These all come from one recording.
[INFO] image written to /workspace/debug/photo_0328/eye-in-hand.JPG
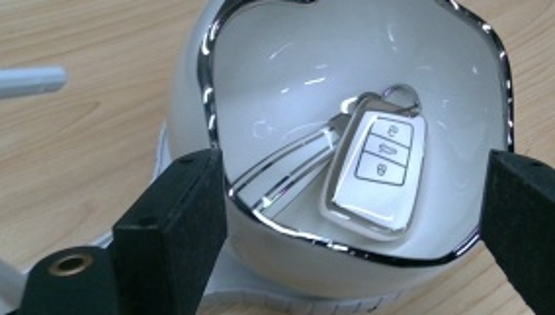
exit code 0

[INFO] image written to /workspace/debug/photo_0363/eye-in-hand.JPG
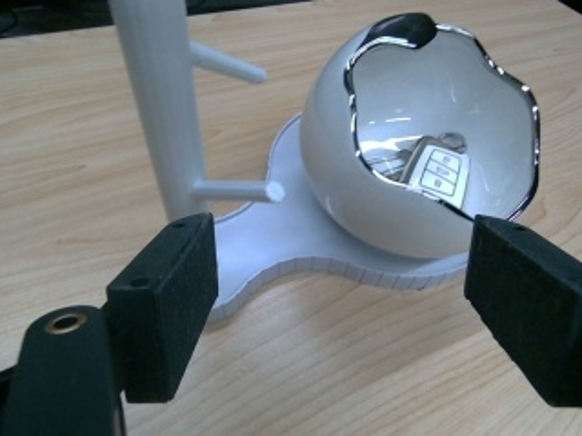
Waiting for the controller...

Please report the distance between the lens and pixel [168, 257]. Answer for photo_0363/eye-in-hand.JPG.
Pixel [168, 257] sits 0.079 meters from the camera.
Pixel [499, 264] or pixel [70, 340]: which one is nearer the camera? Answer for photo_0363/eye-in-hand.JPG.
Of pixel [499, 264] and pixel [70, 340], the shallower in depth is pixel [70, 340].
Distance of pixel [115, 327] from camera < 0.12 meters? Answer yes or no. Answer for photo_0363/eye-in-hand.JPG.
yes
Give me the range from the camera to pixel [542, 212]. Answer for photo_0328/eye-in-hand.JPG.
From where the picture was taken, pixel [542, 212] is about 0.078 meters away.
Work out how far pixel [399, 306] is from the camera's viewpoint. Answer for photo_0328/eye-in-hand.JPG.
Pixel [399, 306] has a depth from the camera of 0.247 meters.
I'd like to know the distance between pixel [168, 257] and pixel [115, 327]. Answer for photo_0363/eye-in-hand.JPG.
Between pixel [168, 257] and pixel [115, 327], the distance is 0.016 meters.
